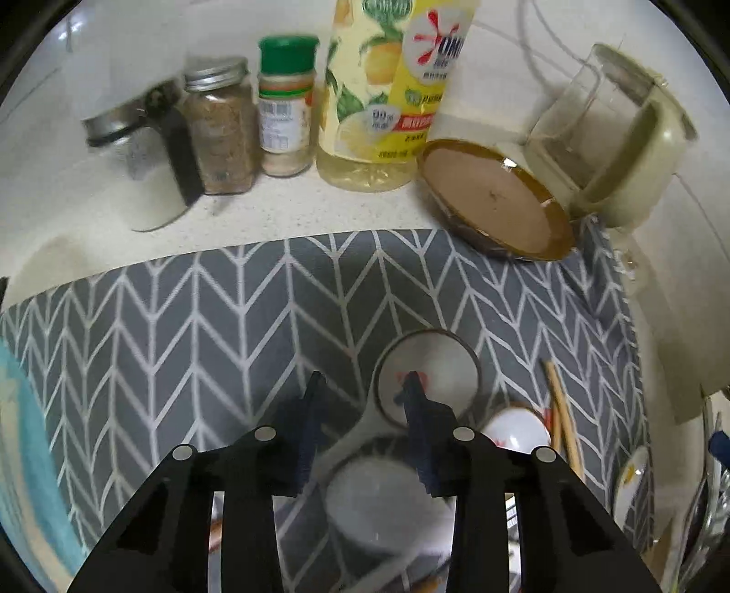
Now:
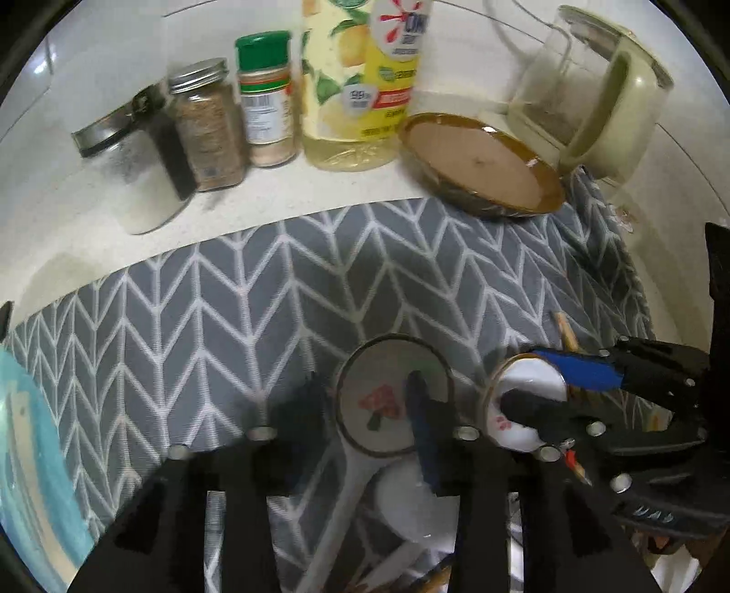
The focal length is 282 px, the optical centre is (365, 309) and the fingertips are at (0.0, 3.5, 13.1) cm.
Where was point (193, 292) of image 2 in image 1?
[191, 305]
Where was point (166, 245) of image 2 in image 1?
[167, 248]
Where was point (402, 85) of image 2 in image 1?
[426, 110]
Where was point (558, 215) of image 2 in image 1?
[564, 260]
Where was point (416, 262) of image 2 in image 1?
[417, 298]
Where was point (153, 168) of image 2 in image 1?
[160, 166]
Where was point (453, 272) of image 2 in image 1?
[453, 311]
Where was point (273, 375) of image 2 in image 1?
[264, 401]
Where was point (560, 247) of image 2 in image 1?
[562, 292]
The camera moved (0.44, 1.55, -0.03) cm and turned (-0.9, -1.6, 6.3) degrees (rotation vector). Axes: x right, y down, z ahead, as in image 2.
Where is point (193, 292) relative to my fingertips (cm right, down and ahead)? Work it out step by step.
Same point in image 1: (191, 305)
Lens distortion: too large to triangulate
Depth ≈ 13.8 cm
Right of the camera ≈ -9.7 cm
Down from the camera ≈ -1.0 cm
From the fingertips = (right, down, depth) − fingertips = (-9.7, -1.0, 13.8) − (0.0, 3.5, 13.1) = (-9.7, -4.5, 0.7) cm
Between the fingers? no
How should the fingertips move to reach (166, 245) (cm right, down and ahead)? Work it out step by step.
Same point in image 1: (167, 248)
Lens distortion: too large to triangulate
Depth ≈ 15.7 cm
Right of the camera ≈ -13.9 cm
Down from the camera ≈ -4.5 cm
From the fingertips = (right, down, depth) − fingertips = (-13.9, -4.5, 15.7) − (0.0, 3.5, 13.1) = (-13.9, -8.0, 2.6) cm
Between the fingers? no
